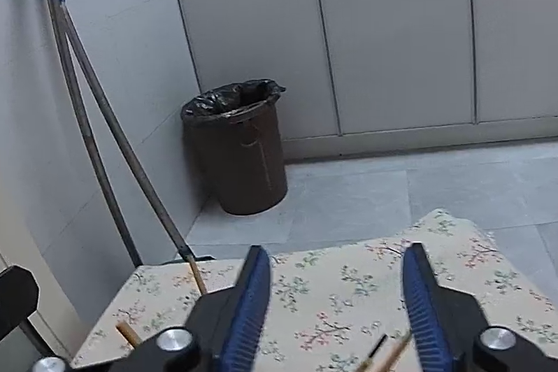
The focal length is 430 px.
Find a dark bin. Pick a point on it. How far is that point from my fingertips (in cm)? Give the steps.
Where the fingertips would meet: at (341, 271), depth: about 12.9 cm
Dark bin: at (230, 124), depth: about 99.9 cm
Forward = object depth - fingertip depth = 99.9 - 12.9 = 87.0 cm
Right of the fingertips: about -25.5 cm
Down from the fingertips: about -10.3 cm
Straight-line distance = sqrt(forward^2 + right^2 + down^2) = sqrt(87.0^2 + (-25.5)^2 + (-10.3)^2) = 91.2 cm
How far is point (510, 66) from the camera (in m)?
1.133
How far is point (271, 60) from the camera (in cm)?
118.2
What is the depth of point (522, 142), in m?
1.252
